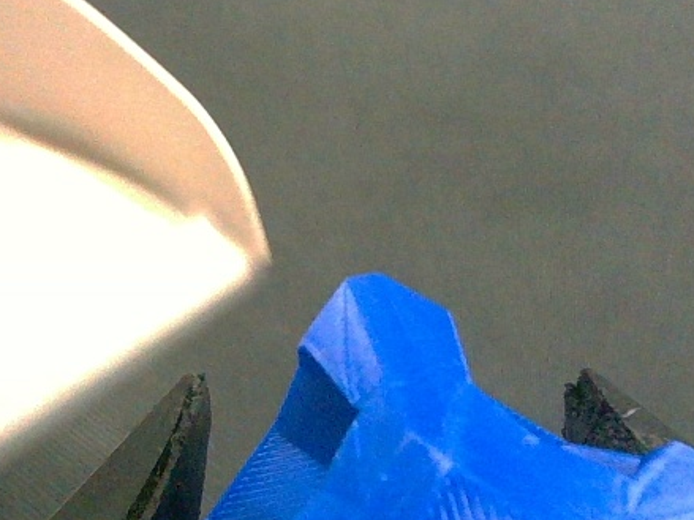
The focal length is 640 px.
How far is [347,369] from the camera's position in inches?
2.90

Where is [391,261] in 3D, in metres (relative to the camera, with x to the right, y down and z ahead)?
(0.025, 0.001, 0.362)

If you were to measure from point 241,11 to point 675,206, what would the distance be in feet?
1.163

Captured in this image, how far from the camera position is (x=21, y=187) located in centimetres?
18.2

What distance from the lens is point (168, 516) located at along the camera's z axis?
7.8cm

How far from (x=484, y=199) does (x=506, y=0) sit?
0.254m

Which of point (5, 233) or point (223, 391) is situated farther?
point (223, 391)

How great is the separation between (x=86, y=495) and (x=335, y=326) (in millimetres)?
35

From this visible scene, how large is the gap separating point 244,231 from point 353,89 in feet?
1.028

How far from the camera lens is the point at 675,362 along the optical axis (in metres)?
0.339

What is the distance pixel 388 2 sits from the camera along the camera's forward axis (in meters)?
0.537

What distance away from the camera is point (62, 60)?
0.176m

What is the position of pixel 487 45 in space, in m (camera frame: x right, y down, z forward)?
(0.113, -0.174, 0.512)

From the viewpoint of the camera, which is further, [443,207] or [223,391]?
[443,207]

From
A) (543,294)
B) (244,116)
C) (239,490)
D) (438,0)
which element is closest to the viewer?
(239,490)

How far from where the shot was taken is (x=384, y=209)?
15.21 inches

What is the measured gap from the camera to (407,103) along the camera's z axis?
45.4 centimetres

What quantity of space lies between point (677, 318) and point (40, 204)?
32.8 cm

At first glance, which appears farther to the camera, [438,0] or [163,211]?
[438,0]

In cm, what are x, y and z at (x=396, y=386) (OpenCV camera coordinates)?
(0.5, 1.4, 6.9)

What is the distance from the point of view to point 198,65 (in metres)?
0.457

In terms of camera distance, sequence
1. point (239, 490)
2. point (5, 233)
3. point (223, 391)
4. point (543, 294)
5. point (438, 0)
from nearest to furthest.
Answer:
1. point (239, 490)
2. point (5, 233)
3. point (223, 391)
4. point (543, 294)
5. point (438, 0)

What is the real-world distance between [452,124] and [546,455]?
400mm
